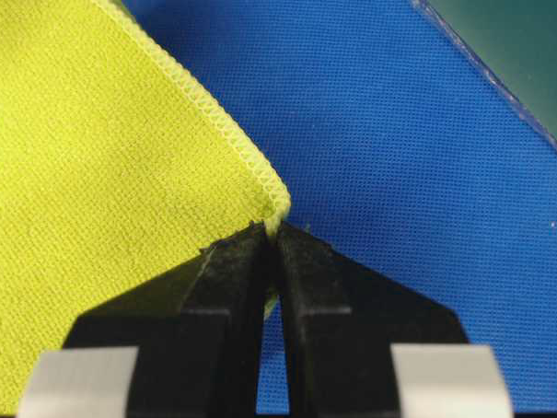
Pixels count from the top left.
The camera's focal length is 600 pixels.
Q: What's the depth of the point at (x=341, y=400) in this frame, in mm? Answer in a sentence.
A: The distance between the lens and the point at (x=341, y=400) is 76 millimetres.
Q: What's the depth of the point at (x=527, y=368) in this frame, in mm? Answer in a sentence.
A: The distance between the lens and the point at (x=527, y=368) is 190 millimetres.
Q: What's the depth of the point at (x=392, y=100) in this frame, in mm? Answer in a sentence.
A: The distance between the lens and the point at (x=392, y=100) is 216 millimetres.
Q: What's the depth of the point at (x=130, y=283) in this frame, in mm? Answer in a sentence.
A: The distance between the lens and the point at (x=130, y=283) is 174 millimetres.
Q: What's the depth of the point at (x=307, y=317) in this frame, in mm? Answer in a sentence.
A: The distance between the lens and the point at (x=307, y=317) is 88 millimetres.
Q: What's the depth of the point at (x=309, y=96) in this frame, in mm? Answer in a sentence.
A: The distance between the lens and the point at (x=309, y=96) is 219 millimetres.
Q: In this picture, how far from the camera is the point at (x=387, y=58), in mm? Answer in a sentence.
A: The camera depth at the point at (x=387, y=58) is 220 millimetres.
